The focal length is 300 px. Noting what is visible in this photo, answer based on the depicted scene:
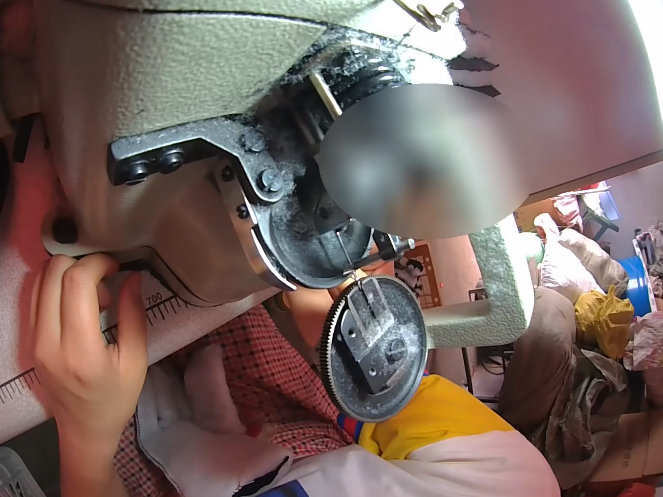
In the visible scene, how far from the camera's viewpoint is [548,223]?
1888mm

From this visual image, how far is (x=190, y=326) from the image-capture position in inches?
7.84

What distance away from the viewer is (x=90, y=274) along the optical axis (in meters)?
0.106

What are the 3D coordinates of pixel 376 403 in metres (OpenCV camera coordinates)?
(0.019, 0.061, 0.108)

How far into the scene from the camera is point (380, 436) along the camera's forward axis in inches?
10.69

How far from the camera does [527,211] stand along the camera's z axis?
211.4 centimetres

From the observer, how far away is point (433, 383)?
0.284m

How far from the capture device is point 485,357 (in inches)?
73.98

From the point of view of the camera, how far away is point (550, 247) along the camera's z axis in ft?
5.612

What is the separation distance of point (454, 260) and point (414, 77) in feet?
6.287

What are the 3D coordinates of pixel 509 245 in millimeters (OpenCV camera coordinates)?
(68, -2, 100)

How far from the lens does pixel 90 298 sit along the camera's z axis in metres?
0.103

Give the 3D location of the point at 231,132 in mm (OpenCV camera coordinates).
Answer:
(-26, -31, 72)
